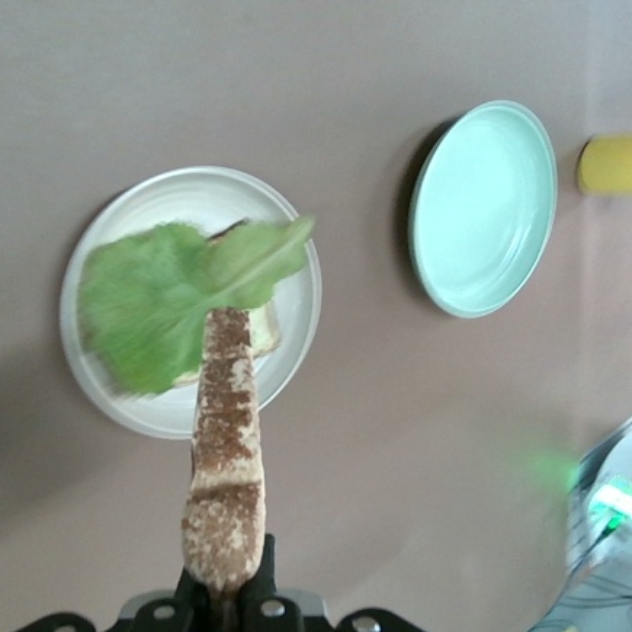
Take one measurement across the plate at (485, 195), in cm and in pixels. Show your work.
True span ≈ 20.1 cm
Opposite edges: (461, 315), (504, 100)
Apparent span = √((504 − 461)² + (315 − 100)²) = 219 px
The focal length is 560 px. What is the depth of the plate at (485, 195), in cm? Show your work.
Distance from the camera = focal length × true span / apparent span = 560 × 20.1 / 219 = 51.4 cm
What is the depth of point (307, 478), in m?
0.545
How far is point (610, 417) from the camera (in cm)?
84.0
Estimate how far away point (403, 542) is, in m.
0.651
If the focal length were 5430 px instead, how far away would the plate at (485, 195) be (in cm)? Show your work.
Distance from the camera = focal length × true span / apparent span = 5430 × 20.1 / 219 = 498.4 cm
